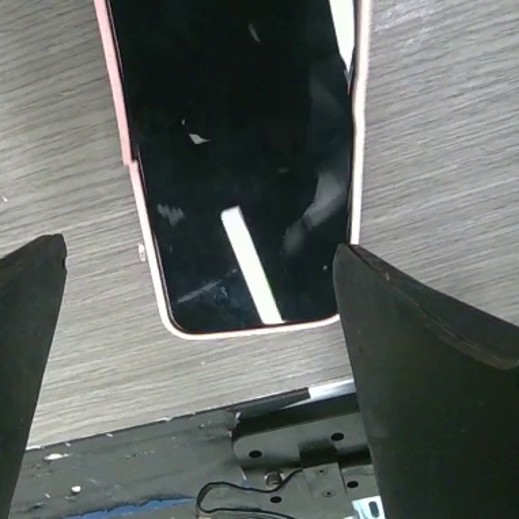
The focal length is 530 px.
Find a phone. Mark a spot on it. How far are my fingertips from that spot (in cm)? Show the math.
Where the fingertips would meet: pixel (197, 256), depth ≈ 14.9 cm
Phone: pixel (234, 10), depth ≈ 15.3 cm
Forward = object depth - fingertip depth = 15.3 - 14.9 = 0.4 cm
Right of the fingertips ≈ 1.1 cm
Down from the fingertips ≈ -7.0 cm
Distance = sqrt(forward^2 + right^2 + down^2) = sqrt(0.4^2 + 1.1^2 + (-7.0)^2) = 7.1 cm
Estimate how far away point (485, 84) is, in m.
0.174
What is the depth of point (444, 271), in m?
0.212
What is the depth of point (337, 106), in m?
0.168
